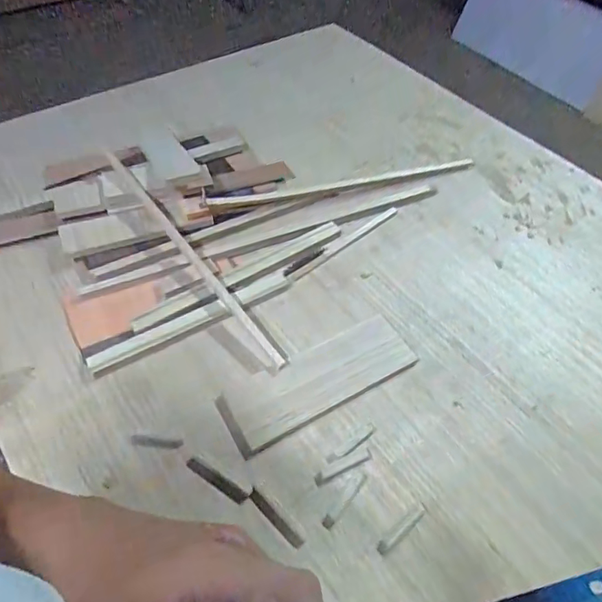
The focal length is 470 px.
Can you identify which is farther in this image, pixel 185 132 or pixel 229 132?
pixel 185 132

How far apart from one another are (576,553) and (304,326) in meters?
0.466

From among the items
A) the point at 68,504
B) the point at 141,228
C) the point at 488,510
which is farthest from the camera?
the point at 141,228

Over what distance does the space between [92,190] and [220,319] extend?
0.370 m

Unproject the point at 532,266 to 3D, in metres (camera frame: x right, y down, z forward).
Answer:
(0.433, -0.064, 0.870)

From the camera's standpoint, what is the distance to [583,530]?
0.595 m

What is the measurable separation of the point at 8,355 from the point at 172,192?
1.236ft

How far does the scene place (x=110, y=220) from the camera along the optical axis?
83.7 centimetres

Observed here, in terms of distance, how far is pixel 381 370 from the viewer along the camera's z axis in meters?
0.714

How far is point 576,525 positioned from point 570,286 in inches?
16.91

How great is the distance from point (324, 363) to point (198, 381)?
188 mm

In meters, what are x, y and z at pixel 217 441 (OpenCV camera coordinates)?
(-0.114, 0.192, 0.636)

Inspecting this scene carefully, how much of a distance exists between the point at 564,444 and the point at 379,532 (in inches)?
11.75

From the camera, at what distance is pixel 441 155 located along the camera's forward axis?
38.93 inches

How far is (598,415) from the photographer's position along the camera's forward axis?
2.237 ft

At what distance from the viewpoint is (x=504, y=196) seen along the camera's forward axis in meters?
0.967

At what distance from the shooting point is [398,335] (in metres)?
0.754

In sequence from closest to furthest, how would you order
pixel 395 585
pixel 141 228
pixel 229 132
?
pixel 395 585
pixel 141 228
pixel 229 132

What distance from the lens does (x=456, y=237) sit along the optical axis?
906 millimetres

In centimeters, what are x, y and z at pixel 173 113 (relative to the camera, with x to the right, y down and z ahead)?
(-29.8, -43.9, 108.7)

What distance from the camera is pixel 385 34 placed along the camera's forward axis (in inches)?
38.77

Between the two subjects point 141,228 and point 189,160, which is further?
point 189,160

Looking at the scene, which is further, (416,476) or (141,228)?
(141,228)
